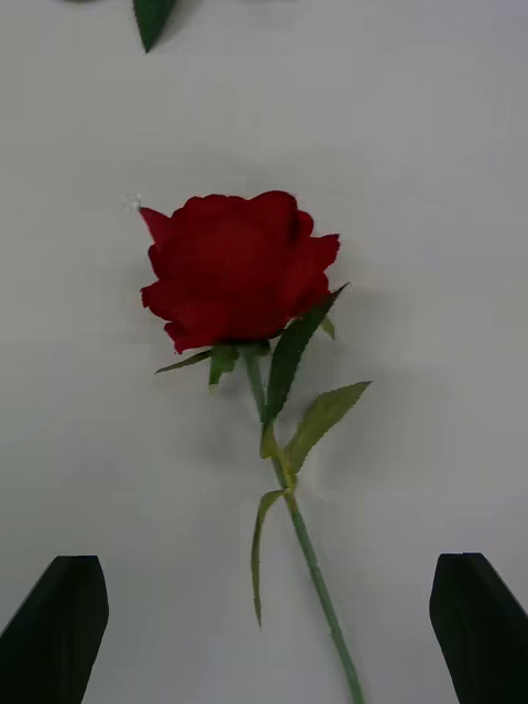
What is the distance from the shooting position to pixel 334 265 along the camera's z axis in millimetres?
221

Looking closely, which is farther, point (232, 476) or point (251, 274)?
point (232, 476)

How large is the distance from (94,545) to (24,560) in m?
0.049

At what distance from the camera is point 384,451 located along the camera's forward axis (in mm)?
219

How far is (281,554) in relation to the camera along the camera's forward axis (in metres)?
0.230

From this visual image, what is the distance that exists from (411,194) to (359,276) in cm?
4.8

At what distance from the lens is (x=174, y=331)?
0.175 m

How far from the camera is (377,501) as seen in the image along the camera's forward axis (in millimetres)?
220

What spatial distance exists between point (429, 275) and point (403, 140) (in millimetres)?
69

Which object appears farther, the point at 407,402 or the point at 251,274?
the point at 407,402

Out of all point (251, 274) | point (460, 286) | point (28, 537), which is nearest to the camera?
point (251, 274)

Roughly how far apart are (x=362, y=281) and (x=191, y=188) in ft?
0.341

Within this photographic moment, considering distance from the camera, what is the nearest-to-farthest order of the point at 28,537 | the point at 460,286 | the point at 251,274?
1. the point at 251,274
2. the point at 460,286
3. the point at 28,537

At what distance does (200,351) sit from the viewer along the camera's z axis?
23.4 cm

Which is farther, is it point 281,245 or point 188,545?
point 188,545

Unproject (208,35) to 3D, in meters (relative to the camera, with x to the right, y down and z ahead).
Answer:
(-0.027, -0.171, 0.229)

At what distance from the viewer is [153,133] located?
0.237 meters

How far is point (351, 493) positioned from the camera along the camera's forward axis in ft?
0.730

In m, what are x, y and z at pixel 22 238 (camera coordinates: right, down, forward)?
(-0.139, -0.068, 0.254)

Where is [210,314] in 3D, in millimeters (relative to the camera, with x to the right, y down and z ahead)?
(-18, -15, 165)

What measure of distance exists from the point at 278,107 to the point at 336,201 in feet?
0.193

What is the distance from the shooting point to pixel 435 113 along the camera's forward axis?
21.0cm

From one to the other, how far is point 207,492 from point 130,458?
48 mm
